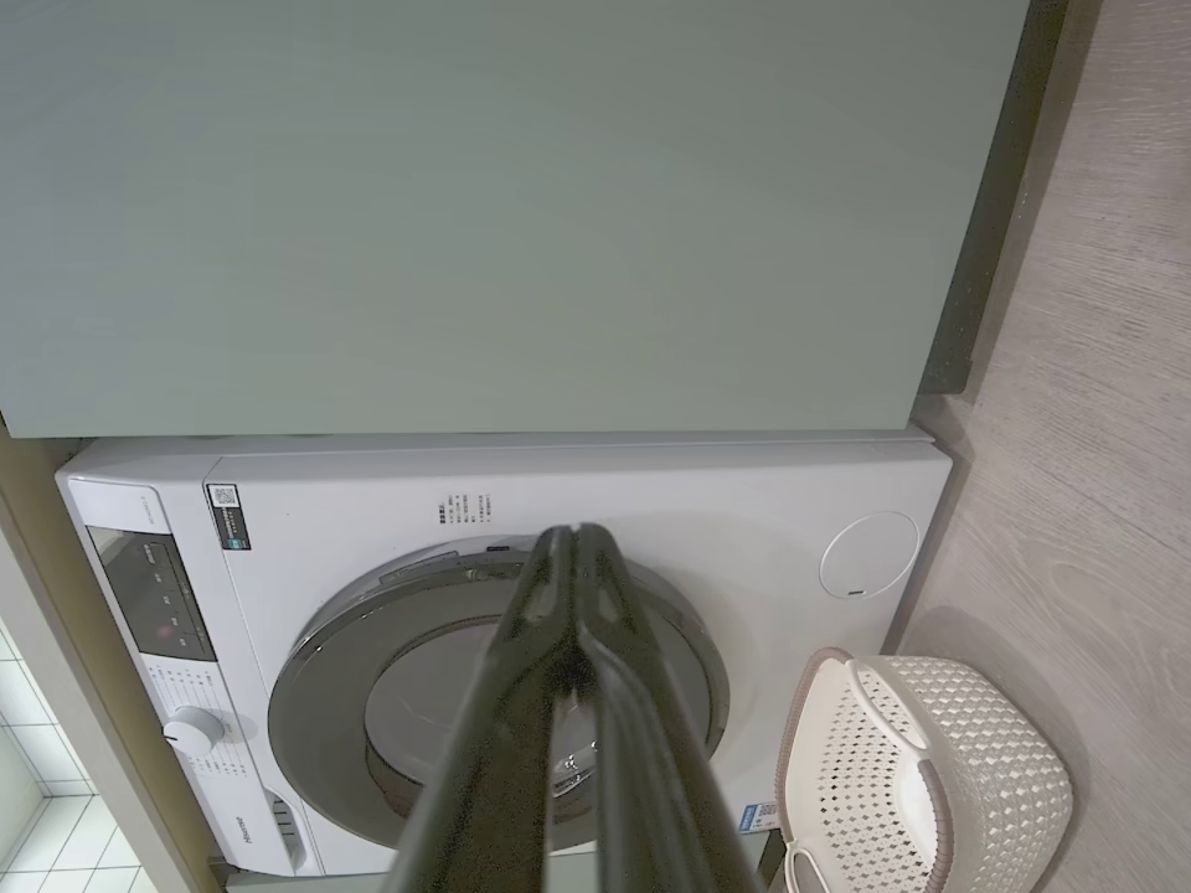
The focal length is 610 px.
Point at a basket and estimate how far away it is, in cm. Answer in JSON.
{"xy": [983, 810], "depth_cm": 48.5}
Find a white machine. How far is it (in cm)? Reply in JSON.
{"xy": [309, 556], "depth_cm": 57.1}
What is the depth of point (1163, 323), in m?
0.44
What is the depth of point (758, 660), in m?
0.72
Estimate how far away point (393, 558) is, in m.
0.59
